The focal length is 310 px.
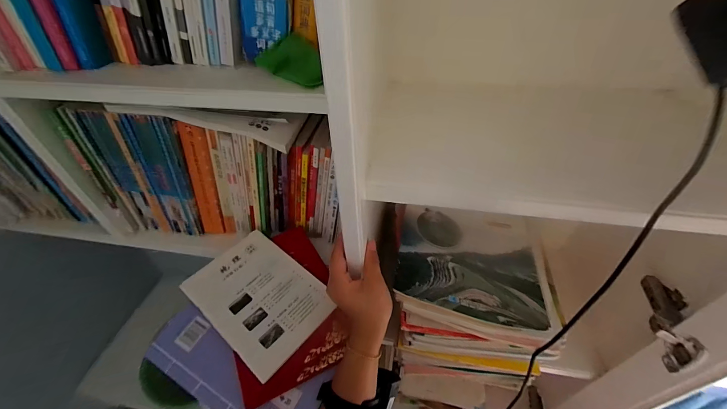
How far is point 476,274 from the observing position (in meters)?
0.457

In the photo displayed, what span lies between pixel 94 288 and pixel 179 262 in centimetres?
26.5

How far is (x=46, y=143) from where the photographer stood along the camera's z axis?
18.01 inches

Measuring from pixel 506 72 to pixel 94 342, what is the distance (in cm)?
133.4

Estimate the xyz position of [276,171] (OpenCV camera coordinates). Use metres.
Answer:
(-0.140, -0.053, 0.497)

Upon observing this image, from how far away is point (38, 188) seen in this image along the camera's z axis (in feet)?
1.987

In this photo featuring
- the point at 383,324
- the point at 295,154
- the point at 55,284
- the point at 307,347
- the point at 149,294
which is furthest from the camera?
the point at 149,294

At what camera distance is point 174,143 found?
1.518 feet

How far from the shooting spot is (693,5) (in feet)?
0.767

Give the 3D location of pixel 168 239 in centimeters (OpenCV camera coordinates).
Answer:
(-38.9, 7.0, 61.8)

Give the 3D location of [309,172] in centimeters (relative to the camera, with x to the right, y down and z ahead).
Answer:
(-8.5, -5.0, 48.6)

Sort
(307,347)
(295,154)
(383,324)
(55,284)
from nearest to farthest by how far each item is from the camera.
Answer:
(383,324), (307,347), (295,154), (55,284)

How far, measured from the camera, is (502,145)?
45.5 cm

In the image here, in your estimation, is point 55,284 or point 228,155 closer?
point 228,155

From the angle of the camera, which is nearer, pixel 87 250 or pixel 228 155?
pixel 228 155

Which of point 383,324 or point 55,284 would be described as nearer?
point 383,324

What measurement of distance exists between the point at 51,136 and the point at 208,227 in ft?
0.842

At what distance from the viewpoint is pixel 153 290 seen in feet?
3.634

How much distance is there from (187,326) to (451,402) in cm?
63.3

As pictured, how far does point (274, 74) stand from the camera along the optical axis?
36.6 centimetres

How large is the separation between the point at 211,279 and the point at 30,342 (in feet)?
2.606

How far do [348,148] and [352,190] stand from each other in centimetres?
4.7

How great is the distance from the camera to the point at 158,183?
1.728 feet
